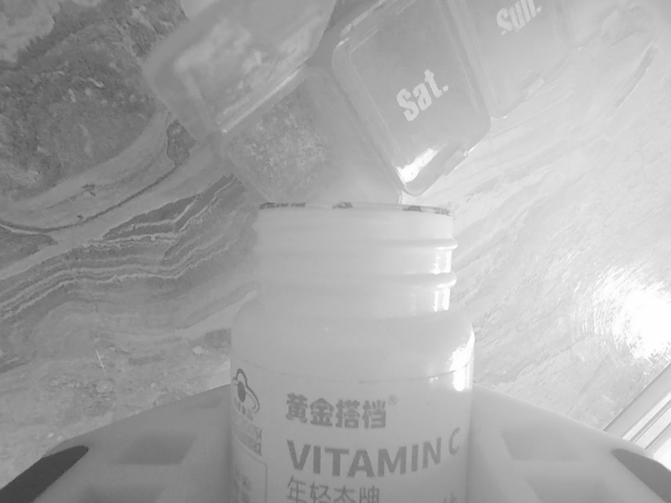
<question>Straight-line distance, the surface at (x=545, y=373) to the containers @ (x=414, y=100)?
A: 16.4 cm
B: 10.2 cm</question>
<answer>A</answer>
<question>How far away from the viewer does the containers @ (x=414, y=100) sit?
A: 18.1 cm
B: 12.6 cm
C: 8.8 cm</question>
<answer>C</answer>
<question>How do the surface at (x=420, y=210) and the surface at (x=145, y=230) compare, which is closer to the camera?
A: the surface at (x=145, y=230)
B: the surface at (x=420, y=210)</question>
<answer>B</answer>
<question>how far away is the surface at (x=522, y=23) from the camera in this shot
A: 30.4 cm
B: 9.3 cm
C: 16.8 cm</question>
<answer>B</answer>
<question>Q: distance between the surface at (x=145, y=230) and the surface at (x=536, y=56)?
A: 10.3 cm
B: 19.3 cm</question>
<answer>A</answer>
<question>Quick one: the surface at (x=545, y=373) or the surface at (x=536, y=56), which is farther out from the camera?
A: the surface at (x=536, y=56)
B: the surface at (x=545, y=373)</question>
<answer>B</answer>
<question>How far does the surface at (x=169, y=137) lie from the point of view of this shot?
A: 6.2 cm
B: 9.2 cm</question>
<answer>B</answer>
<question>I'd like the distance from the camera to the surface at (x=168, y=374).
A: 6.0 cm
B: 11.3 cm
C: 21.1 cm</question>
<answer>B</answer>
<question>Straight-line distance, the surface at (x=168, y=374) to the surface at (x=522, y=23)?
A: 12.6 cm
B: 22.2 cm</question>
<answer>A</answer>
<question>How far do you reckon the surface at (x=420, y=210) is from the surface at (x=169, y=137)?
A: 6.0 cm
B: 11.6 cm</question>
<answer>A</answer>
